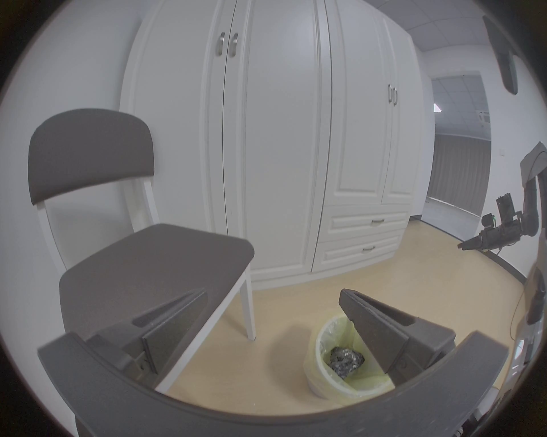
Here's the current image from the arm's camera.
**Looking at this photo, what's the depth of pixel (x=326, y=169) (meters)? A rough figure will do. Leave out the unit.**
0.56

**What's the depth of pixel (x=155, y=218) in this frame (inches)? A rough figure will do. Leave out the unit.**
16

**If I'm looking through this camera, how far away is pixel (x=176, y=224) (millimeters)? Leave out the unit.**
495

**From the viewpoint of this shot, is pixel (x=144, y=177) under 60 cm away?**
yes

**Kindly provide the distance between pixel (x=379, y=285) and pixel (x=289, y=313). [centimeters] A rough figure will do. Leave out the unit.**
58

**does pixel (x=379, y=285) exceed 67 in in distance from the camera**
no

